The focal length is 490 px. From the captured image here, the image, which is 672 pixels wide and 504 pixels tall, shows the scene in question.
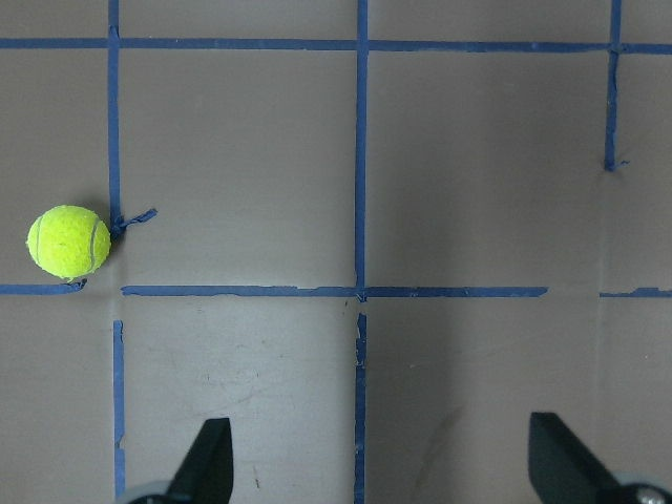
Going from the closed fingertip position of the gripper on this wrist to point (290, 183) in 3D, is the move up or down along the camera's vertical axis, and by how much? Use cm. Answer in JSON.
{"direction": "up", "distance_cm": 12.5}

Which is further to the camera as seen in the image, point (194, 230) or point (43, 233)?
point (194, 230)

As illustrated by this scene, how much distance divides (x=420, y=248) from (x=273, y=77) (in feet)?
0.717

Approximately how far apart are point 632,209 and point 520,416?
0.233 metres

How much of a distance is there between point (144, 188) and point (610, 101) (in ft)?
1.513

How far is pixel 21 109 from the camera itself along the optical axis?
467mm

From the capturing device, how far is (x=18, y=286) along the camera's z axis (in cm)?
47.6

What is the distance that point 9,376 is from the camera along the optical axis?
0.481 m

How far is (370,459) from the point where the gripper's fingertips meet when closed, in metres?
0.362

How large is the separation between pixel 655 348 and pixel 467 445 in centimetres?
21.2

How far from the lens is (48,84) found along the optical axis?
1.529 feet

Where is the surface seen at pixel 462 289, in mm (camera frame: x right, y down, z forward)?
(120, 38, 480)

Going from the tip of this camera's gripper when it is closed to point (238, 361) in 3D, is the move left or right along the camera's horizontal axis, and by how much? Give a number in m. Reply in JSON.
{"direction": "left", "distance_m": 0.113}

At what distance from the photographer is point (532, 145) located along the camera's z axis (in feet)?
1.551

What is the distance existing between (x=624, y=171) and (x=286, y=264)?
1.126 ft

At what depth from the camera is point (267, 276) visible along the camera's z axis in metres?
0.478

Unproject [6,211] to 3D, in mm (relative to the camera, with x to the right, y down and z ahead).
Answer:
(-326, -39, 472)

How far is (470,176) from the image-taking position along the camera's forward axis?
0.474 meters

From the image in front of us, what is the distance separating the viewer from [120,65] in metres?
0.466

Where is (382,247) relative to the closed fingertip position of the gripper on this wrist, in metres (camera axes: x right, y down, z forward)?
(0.030, -0.062, 0.317)

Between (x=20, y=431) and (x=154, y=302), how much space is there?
0.622 feet

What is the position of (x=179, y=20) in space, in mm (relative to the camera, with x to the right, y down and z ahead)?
(-155, -221, 464)

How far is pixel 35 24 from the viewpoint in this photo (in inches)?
18.23

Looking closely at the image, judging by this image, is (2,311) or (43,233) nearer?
(43,233)
